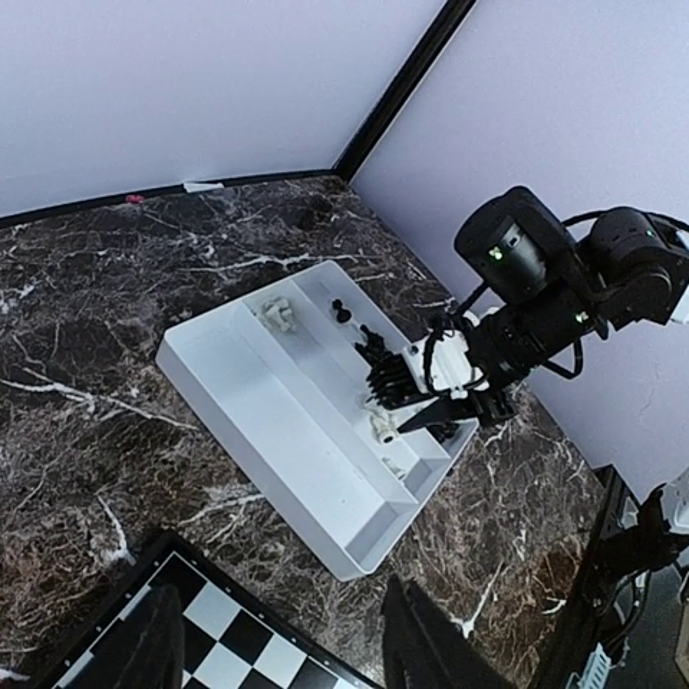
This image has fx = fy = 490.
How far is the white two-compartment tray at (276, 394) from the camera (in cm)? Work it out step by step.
Actual size ≈ 26.7 cm
Edges: (236, 301), (416, 513)
Apparent size = √((416 − 236)² + (513 − 301)²) = 278 px
Depth = focal length × actual size / apparent size = 490 × 26.7 / 278 = 47.1 cm
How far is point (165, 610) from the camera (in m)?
0.08
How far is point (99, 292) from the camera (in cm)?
45.3
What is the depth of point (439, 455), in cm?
48.9
